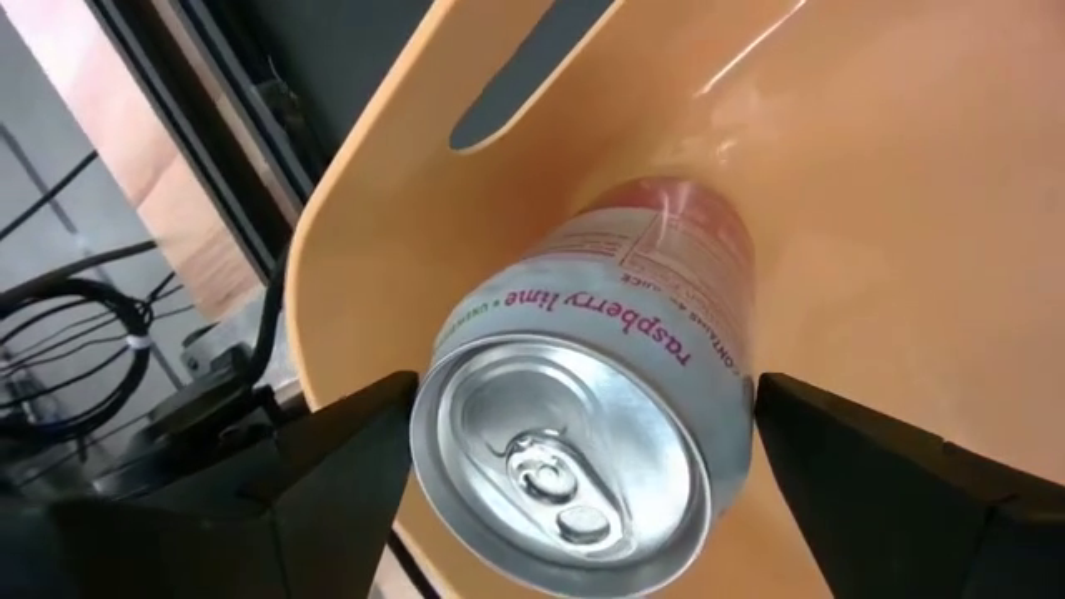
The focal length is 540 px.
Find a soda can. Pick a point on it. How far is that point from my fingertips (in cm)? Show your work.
Where the fingertips would meet: at (587, 399), depth ≈ 11.0 cm
Soda can: at (583, 425), depth ≈ 9.1 cm
Forward = object depth − fingertip depth = 9.1 − 11.0 = -1.9 cm
Right of the fingertips ≈ -0.2 cm
Down from the fingertips ≈ 0.1 cm
Straight-line distance = √(forward² + right² + down²) = √((-1.9)² + (-0.2)² + 0.1²) = 1.9 cm
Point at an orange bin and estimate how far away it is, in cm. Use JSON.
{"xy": [862, 113], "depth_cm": 16.4}
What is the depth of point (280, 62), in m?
0.253
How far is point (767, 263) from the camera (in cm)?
19.1
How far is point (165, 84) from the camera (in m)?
0.270
